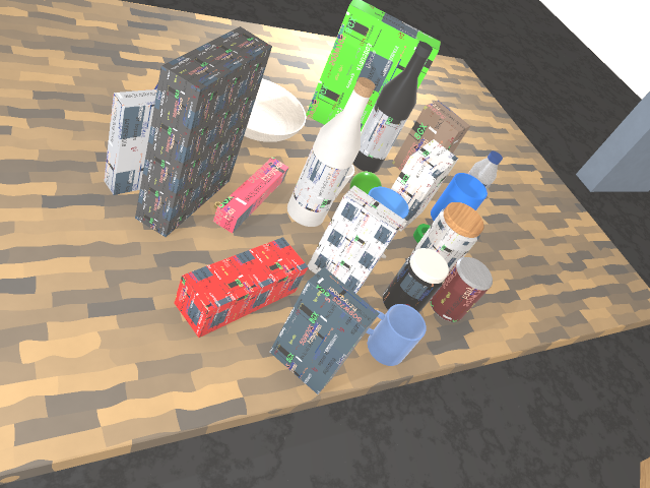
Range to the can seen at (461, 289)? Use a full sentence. The can seen at (461, 289) sits 95.8cm from the camera.
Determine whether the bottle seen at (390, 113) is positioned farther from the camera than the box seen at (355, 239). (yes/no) yes
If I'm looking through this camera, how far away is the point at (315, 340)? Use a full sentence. The point at (315, 340) lies at roughly 76.9cm from the camera.
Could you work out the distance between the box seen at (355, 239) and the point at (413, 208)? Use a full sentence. The real-world distance between the box seen at (355, 239) and the point at (413, 208) is approximately 24.9cm.
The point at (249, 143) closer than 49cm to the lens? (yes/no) no
